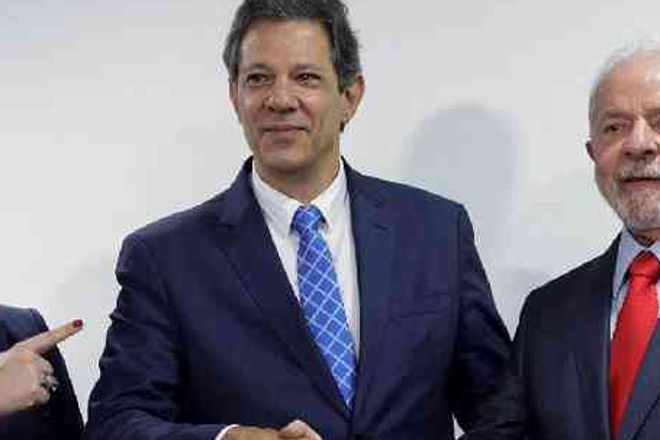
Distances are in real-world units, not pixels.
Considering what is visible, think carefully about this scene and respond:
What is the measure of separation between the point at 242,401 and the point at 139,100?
1335 mm

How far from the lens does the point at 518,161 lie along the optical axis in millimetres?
2988

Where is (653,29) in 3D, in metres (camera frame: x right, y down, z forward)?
(0.70, -0.41, 2.87)

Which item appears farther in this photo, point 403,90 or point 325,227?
point 403,90

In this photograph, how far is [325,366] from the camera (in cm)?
223

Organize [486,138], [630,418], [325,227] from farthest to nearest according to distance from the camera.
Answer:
[486,138], [325,227], [630,418]

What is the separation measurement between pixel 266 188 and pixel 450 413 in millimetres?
529

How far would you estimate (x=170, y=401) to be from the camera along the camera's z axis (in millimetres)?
2292

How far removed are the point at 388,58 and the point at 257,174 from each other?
763 millimetres

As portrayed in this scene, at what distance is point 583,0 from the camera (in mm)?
2942

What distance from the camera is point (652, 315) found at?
6.76ft

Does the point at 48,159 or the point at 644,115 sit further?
the point at 48,159

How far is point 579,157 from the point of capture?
116 inches

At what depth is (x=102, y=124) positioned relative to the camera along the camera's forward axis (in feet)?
11.3

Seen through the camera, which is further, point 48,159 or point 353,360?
point 48,159

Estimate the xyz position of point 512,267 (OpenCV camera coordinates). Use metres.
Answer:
(0.41, 0.11, 3.01)

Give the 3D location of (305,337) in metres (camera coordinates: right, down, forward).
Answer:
(-0.04, 0.20, 2.24)

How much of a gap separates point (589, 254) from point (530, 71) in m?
0.43

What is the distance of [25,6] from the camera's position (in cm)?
353

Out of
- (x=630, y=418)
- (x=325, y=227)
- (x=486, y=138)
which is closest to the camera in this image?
(x=630, y=418)

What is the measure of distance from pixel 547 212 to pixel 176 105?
3.26ft

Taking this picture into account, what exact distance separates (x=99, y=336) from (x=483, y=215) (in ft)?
3.54

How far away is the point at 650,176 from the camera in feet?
6.83
